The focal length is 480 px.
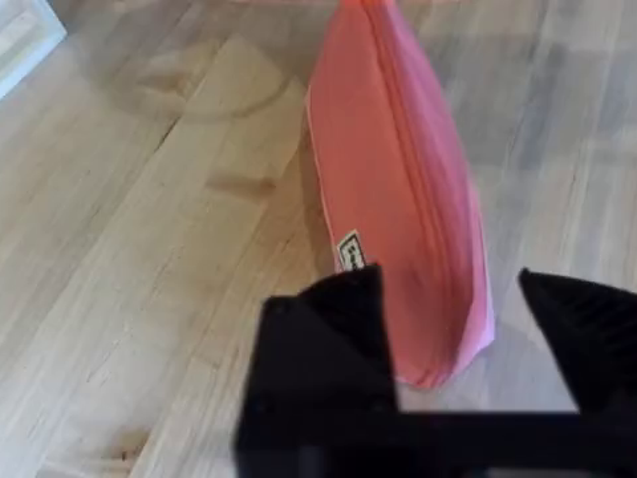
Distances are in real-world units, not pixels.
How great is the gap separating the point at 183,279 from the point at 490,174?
20.8 cm

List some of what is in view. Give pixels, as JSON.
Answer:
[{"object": "bag", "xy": [393, 173]}]

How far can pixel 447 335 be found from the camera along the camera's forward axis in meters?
0.202

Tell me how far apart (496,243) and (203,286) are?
0.182m

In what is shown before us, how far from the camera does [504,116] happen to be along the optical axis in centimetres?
33.5

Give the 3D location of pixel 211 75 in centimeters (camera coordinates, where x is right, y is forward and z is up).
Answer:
(-7.9, 36.5, 12.2)

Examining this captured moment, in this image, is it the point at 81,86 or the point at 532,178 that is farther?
the point at 81,86

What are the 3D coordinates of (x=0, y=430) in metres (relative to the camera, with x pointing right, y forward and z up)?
(-0.171, 0.269, -0.104)

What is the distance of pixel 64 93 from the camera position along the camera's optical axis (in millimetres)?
366

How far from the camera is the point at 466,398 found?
26.0cm

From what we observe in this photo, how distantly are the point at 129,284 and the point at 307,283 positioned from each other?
0.355 ft

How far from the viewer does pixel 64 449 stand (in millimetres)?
263

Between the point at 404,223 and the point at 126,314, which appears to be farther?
the point at 126,314

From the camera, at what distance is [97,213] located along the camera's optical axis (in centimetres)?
32.2

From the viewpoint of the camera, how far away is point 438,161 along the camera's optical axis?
22.0 cm

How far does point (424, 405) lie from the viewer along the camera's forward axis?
0.260 meters

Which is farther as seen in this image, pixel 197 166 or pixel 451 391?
pixel 197 166

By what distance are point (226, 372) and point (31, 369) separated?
0.111 meters
